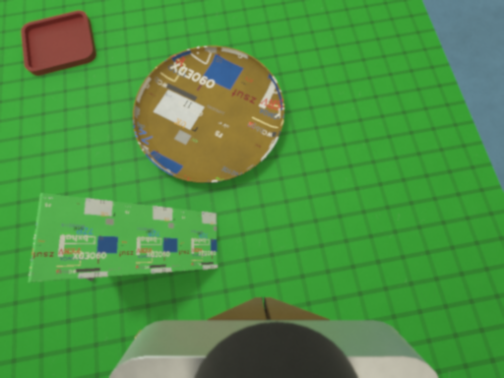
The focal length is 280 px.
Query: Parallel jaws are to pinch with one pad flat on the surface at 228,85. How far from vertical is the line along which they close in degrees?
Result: 0 deg
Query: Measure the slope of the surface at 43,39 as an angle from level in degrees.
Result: 0 deg
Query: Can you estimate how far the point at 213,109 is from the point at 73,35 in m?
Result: 0.25 m
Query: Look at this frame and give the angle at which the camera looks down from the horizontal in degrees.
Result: 75 deg
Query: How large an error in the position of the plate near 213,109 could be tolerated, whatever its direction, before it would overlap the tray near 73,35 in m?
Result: 0.10 m
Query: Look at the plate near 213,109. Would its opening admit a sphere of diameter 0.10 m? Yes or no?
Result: yes
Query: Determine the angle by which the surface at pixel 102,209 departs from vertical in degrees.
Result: 41 deg
